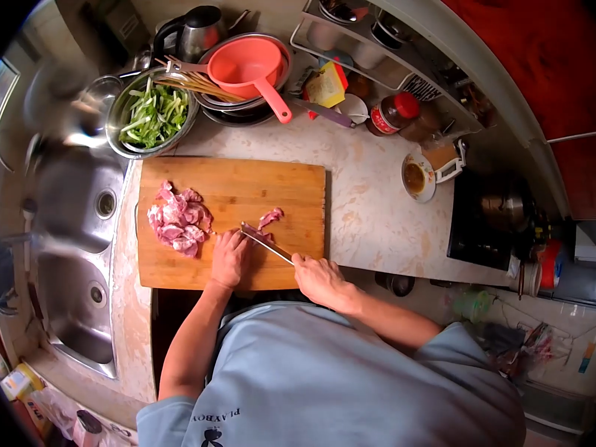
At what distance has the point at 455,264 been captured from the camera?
2.262 ft

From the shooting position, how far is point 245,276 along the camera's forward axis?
50.6cm

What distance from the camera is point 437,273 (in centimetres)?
67.1

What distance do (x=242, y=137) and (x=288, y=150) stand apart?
0.118 meters

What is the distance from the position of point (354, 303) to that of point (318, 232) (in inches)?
8.49

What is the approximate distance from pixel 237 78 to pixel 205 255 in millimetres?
423

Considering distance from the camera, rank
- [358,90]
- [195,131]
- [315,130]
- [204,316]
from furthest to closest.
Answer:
[358,90] → [315,130] → [195,131] → [204,316]

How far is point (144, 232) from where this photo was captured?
0.456 metres

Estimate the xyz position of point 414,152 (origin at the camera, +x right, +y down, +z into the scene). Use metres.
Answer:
(0.370, -0.227, 0.641)

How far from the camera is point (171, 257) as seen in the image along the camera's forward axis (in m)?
0.460

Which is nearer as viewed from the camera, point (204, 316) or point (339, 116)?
point (204, 316)

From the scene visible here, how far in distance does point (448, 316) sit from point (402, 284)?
1.861 feet

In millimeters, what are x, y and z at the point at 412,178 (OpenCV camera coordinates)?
(367, -146, 660)

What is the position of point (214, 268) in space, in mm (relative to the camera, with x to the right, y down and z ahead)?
(-179, 96, 465)

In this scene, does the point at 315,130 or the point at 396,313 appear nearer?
the point at 396,313

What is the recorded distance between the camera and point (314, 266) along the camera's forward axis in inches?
16.20

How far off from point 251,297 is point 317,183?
0.616m

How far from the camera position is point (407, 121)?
53.5 centimetres

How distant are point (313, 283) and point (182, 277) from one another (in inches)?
11.98

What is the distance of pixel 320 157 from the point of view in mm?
575

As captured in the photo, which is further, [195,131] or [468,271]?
[468,271]

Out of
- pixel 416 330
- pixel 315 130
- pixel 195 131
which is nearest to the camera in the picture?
pixel 416 330

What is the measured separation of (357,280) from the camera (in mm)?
1387
